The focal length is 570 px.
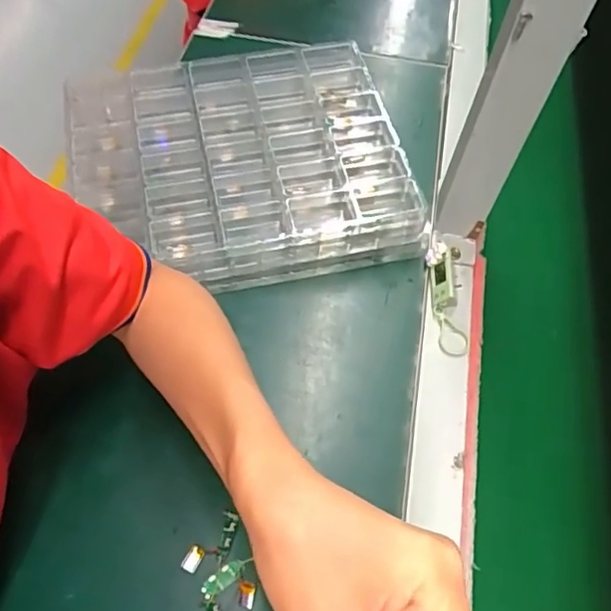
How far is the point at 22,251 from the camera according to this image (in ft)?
0.942

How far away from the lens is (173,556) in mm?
371

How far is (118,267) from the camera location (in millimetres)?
344

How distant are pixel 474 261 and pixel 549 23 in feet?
0.696

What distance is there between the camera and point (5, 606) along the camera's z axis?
1.171 ft

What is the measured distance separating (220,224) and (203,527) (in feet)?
0.782

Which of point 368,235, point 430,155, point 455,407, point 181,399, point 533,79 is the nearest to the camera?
point 181,399

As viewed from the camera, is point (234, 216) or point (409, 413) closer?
point (409, 413)

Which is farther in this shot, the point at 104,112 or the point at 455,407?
the point at 104,112

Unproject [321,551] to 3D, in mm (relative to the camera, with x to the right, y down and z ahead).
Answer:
(6, 89, 204)

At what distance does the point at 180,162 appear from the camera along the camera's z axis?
512 millimetres

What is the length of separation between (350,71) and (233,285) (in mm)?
255

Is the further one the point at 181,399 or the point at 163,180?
the point at 163,180

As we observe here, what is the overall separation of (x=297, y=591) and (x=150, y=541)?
0.684ft

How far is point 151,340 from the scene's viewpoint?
35.9 cm

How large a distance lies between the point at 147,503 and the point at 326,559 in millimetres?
224

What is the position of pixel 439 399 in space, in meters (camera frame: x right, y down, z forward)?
(0.103, 0.072, 0.436)

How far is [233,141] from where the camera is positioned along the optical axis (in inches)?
20.84

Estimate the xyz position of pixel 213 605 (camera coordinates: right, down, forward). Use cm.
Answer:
(-5.8, 18.9, 35.5)

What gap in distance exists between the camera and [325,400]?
0.434 metres

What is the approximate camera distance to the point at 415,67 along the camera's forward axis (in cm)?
64.6

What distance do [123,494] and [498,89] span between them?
1.261ft

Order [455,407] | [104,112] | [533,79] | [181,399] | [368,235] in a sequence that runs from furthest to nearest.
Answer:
[104,112] > [368,235] > [455,407] > [533,79] > [181,399]
